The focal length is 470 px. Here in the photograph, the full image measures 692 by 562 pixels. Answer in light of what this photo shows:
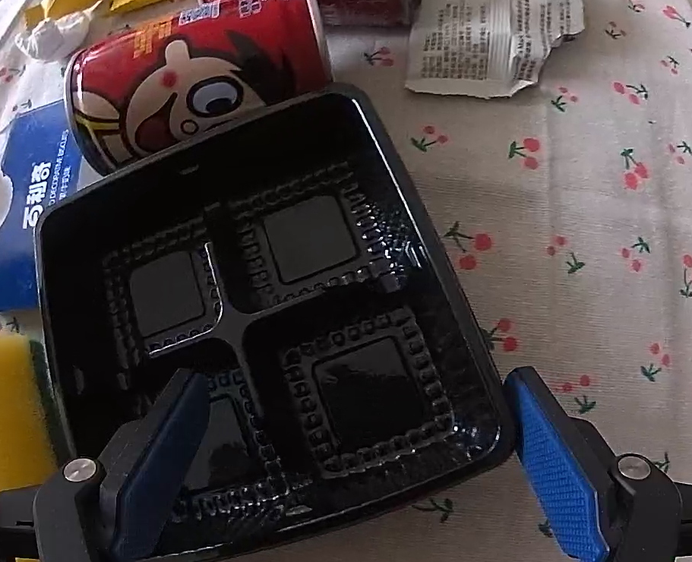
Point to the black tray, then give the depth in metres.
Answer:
(271, 310), 0.131 metres

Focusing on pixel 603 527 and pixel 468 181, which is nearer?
pixel 603 527

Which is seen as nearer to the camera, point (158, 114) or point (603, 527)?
point (603, 527)

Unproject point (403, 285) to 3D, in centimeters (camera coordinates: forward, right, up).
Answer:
(13.5, 1.7, -0.1)

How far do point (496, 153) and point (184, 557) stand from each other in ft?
0.517

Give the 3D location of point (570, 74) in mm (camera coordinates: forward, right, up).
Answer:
(162, 92, 83)

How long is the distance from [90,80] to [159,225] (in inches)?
2.12

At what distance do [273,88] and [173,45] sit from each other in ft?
0.112

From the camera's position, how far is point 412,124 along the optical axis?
16.2 cm

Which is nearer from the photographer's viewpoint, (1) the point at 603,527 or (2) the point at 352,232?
(1) the point at 603,527

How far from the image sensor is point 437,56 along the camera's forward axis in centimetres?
16.0

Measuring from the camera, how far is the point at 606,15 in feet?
0.562

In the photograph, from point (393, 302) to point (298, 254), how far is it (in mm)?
32

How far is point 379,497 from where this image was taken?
103 millimetres

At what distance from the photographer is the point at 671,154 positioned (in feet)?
0.506

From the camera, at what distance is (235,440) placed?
12.9 centimetres

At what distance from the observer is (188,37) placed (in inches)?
4.74

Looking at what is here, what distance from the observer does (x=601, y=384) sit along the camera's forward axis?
0.132m
